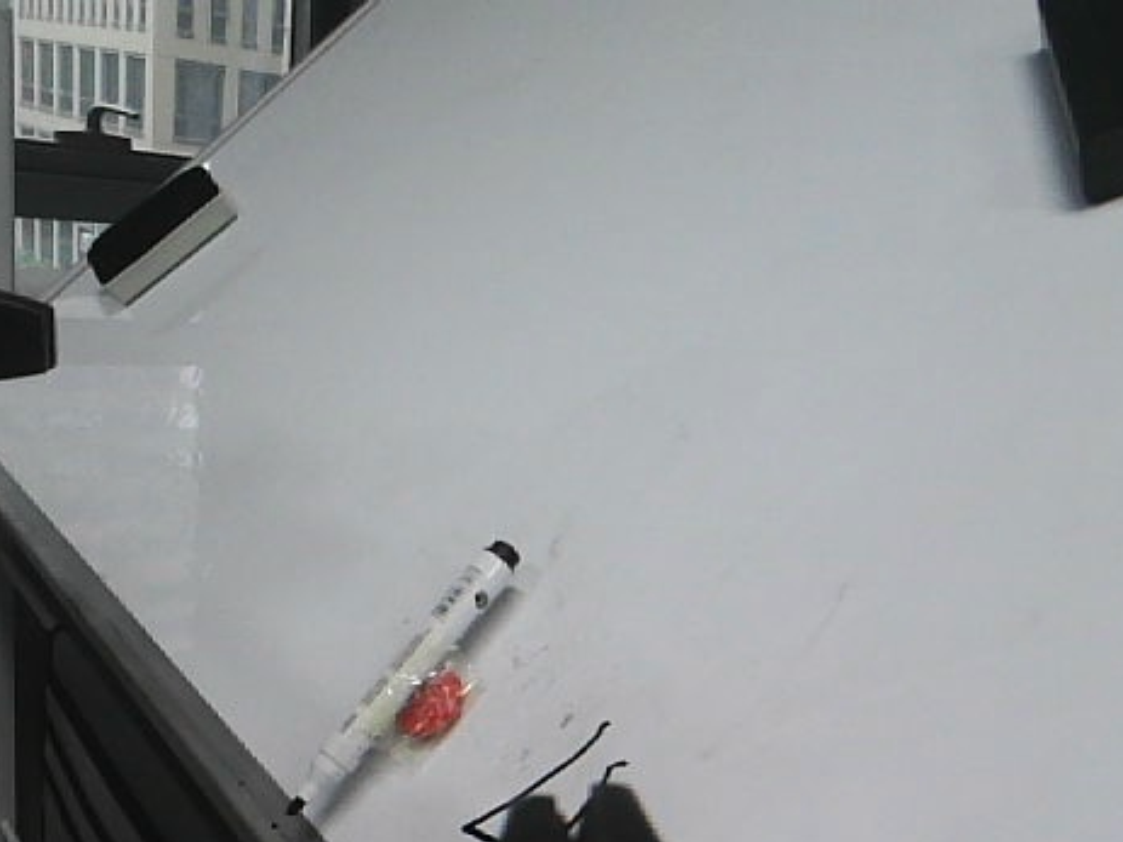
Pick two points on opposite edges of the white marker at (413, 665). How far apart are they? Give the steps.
Actual size ≈ 12.6 cm
Opposite edges: (294, 811), (511, 547)
Size in pixels = √((511 − 294)² + (811 − 547)²) = 342 px
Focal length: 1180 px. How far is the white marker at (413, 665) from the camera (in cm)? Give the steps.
Depth = focal length × actual size ÷ size in pixels = 1180 × 12.6 ÷ 342 = 43.5 cm
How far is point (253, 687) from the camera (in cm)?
51.6
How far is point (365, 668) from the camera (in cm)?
48.9
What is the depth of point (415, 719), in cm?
44.3
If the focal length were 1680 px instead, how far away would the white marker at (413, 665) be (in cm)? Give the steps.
Depth = focal length × actual size ÷ size in pixels = 1680 × 12.6 ÷ 342 = 61.9 cm
